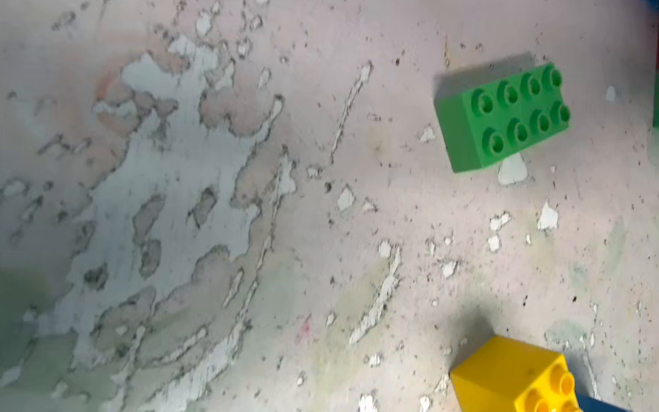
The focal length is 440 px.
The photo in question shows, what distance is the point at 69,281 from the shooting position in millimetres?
137

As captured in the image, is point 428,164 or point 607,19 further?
point 607,19

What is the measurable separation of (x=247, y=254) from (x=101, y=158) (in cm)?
5.0

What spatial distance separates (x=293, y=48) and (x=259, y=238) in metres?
0.065

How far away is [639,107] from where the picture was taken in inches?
9.94

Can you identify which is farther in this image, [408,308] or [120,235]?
[408,308]

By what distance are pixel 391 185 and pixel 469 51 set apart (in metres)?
0.075

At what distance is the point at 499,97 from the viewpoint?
17.7 cm

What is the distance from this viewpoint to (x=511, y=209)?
205 millimetres

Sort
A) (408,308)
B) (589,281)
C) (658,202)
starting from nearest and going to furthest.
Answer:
(408,308) < (589,281) < (658,202)

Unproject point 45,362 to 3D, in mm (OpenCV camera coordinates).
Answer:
(-74, 39, 134)

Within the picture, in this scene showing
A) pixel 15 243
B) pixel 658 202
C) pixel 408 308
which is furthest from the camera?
pixel 658 202

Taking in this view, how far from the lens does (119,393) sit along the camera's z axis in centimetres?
14.0

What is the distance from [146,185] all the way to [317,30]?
0.255 ft

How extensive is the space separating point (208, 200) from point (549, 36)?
7.53 inches

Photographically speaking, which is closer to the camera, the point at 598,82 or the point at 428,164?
the point at 428,164

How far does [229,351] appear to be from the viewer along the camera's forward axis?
0.500 feet

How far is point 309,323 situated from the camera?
0.163 m

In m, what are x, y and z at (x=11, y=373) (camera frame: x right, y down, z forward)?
(-0.081, 0.040, 0.131)

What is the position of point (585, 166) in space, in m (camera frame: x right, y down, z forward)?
(0.147, -0.021, 0.229)

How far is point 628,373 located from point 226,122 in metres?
0.261

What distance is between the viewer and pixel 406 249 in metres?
0.180

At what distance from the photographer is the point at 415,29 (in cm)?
18.4
